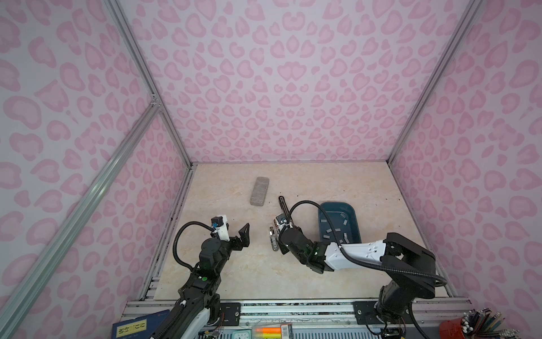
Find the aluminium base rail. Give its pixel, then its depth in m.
(427, 311), 0.760 m
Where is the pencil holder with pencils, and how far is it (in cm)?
(478, 324), 62.6 cm
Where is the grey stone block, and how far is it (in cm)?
(259, 196), 104.6 cm
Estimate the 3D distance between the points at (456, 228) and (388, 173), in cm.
43.9
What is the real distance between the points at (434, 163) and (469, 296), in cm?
53.2
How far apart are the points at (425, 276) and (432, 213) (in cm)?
69.9
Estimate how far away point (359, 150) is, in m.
1.219
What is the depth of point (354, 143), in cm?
118.0
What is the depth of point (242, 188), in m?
1.123
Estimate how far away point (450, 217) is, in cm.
86.3
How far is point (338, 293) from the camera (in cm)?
80.1
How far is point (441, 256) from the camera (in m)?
0.904
